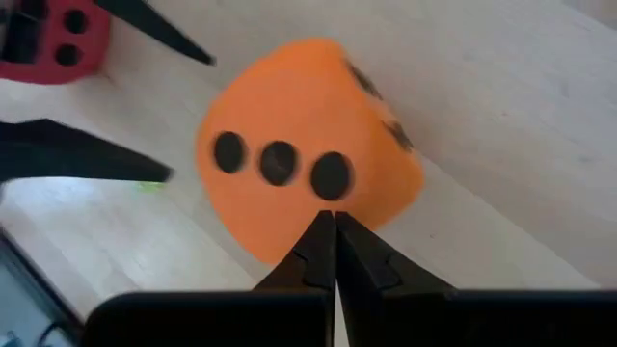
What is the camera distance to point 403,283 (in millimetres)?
60

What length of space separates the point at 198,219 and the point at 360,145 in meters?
0.169

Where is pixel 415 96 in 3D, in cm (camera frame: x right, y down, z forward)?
(5.9, -4.1, 17.0)

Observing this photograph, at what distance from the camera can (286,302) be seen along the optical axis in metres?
0.035

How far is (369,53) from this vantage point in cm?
17.5

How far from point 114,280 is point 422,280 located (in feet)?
1.014

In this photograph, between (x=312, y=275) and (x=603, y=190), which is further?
(x=603, y=190)

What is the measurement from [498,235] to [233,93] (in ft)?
0.495

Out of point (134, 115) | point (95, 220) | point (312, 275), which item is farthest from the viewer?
point (95, 220)

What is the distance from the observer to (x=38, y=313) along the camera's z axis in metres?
0.324

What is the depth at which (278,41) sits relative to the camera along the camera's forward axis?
19.4 cm

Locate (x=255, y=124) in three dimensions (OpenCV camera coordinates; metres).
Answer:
(-0.020, -0.018, 0.122)

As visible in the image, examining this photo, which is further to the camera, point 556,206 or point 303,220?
point 556,206

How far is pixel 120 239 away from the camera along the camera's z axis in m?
0.273

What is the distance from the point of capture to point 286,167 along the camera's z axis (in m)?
0.120

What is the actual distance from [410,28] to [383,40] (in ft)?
0.049

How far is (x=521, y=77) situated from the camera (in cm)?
15.1

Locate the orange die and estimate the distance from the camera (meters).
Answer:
(307, 164), 0.117 meters
